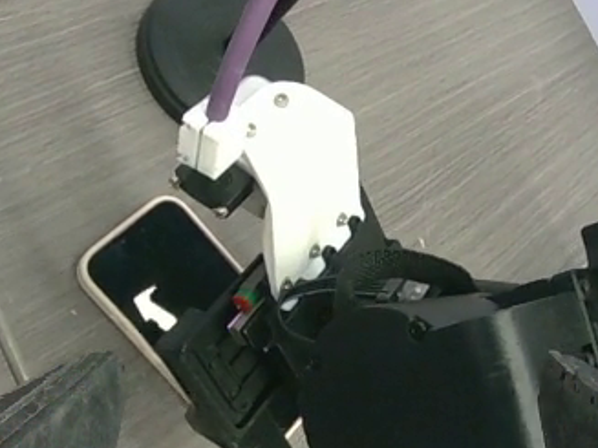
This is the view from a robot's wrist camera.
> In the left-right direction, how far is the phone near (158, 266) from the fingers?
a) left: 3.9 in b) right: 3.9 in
a) left: 3.9 in
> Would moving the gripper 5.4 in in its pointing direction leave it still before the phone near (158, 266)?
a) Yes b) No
a) Yes
